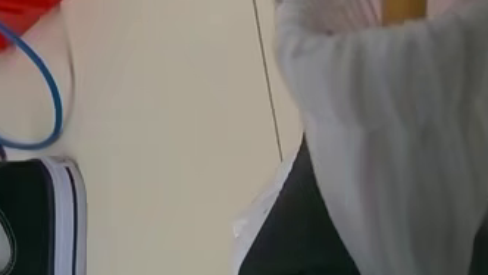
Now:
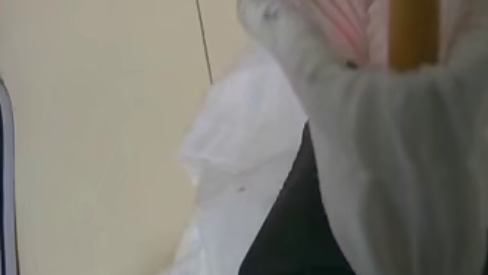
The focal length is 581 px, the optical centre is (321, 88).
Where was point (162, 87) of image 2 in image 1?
[235, 185]
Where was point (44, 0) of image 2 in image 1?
[120, 92]
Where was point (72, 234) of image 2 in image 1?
out of view
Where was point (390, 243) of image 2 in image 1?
moved
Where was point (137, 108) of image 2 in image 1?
[210, 202]
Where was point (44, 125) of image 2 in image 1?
[117, 212]
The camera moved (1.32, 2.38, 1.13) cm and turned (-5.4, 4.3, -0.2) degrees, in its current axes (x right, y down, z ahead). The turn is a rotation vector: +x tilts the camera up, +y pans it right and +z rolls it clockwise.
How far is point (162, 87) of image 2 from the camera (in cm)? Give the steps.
Match in image 1: (235, 185)
Lens distortion: small
With the camera's turn undone = (235, 185) rotated by (5.4, -4.3, 0.2) degrees = (191, 130)
Disparity in y = 130 - 87 = 43 px
Pixels from centre = 130 - 88 = 42 px
Depth = (focal length * move down - pixels from centre * move ahead) / disparity = (581 * 2.38 - 42 * 1.13) / 43 = (1382.78 - 47.46) / 43 = 1335.32 / 43 = 31.1 cm
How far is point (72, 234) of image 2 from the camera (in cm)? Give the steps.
Match in image 1: out of view, so can't triangulate
Depth: about 36.7 cm
